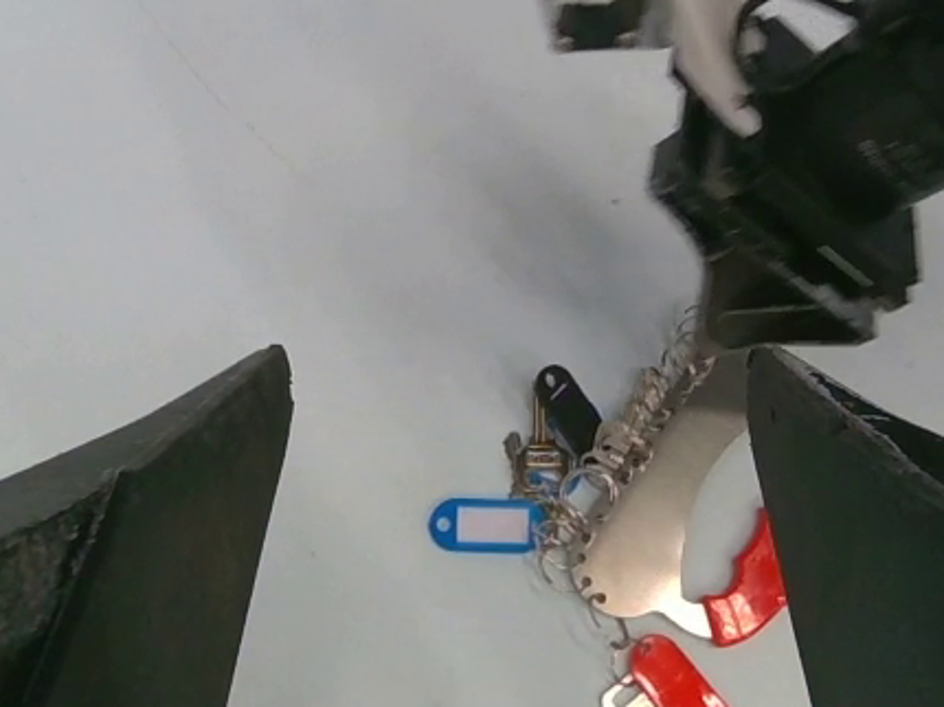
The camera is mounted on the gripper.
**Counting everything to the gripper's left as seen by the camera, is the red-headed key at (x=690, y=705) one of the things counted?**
no

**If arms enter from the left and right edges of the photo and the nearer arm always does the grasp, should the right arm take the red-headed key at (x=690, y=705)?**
yes

